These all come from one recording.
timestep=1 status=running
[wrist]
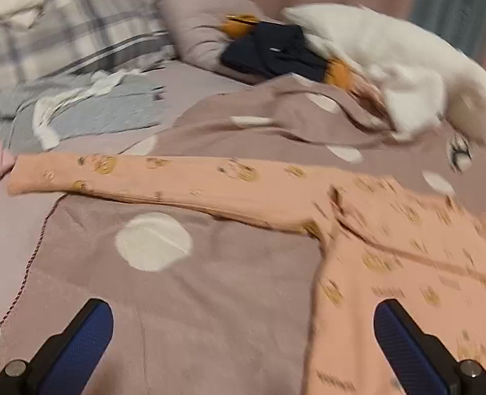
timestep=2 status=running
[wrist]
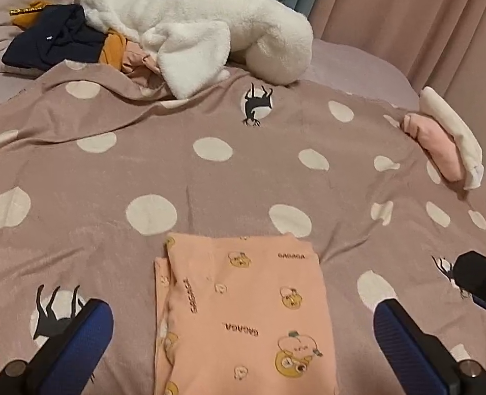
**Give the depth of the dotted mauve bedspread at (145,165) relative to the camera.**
0.431 m.

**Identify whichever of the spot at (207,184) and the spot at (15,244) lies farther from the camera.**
The spot at (207,184) lies farther out.

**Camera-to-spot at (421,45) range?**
1.217 m.

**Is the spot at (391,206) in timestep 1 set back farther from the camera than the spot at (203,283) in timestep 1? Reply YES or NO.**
YES

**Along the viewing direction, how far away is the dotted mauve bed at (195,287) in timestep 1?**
About 0.219 m.

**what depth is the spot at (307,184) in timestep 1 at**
Depth: 0.367 m.

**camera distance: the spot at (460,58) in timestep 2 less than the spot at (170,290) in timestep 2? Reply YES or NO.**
NO

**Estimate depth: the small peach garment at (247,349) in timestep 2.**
Roughly 0.265 m.

